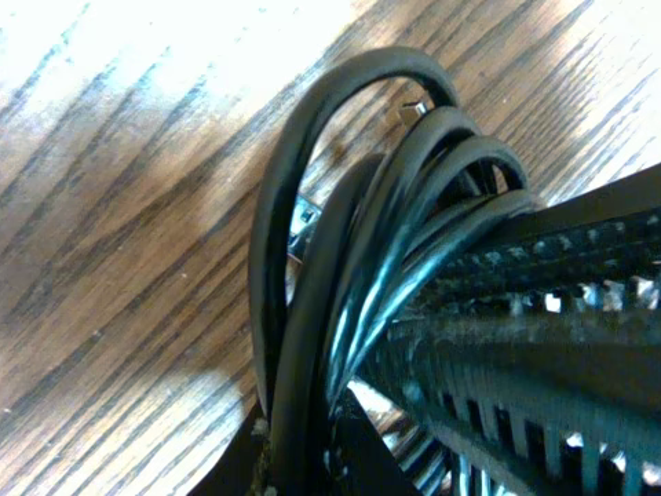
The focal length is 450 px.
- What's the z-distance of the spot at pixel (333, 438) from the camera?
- It's about 7.8 cm away.
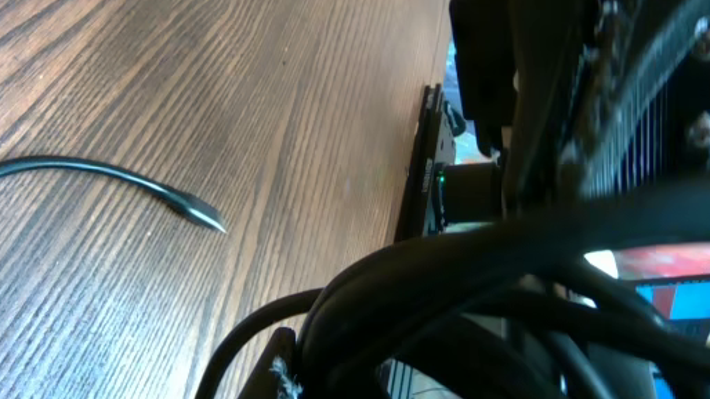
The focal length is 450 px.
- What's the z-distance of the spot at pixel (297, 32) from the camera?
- It's about 30.1 cm away.
